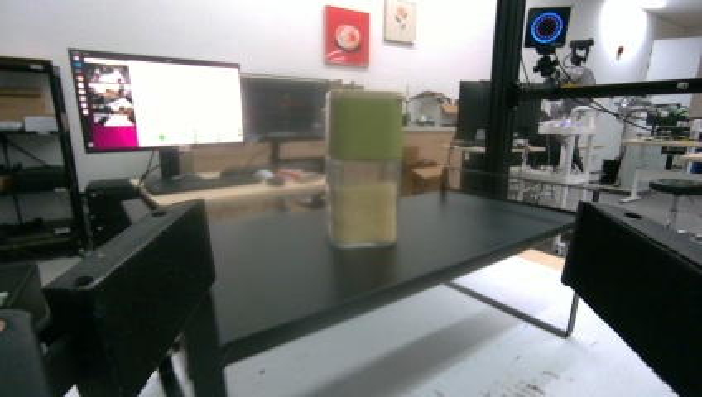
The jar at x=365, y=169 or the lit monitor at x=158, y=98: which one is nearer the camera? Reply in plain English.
In the depth comparison of the jar at x=365, y=169 and the lit monitor at x=158, y=98, the closer one is the jar.
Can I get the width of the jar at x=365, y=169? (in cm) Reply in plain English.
Side to side, the width of the jar at x=365, y=169 is about 6 cm.
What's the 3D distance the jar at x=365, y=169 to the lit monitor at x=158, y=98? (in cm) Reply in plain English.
The jar at x=365, y=169 and the lit monitor at x=158, y=98 sit about 142 cm from each other.
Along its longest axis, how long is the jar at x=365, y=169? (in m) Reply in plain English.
Physically, the jar at x=365, y=169 is about 0.12 m in length.
